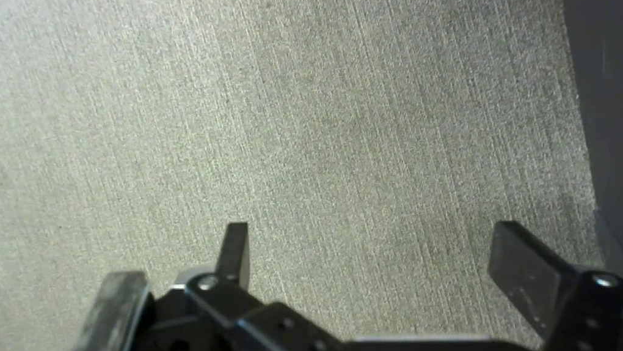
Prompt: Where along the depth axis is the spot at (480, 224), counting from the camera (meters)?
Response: around 0.853 m

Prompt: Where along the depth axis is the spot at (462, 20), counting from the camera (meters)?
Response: around 0.808 m

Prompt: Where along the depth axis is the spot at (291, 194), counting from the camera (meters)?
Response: around 1.006 m

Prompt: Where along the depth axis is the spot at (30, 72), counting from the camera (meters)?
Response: around 1.255 m

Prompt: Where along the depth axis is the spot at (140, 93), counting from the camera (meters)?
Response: around 1.120 m

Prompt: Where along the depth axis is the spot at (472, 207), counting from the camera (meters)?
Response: around 0.854 m

